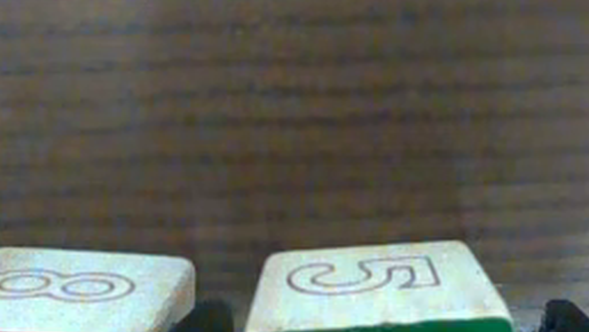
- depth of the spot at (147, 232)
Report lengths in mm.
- 113 millimetres.
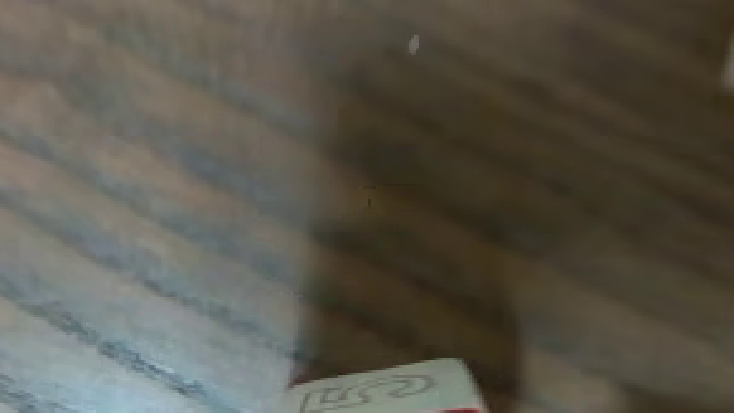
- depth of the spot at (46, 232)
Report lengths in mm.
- 135 millimetres.
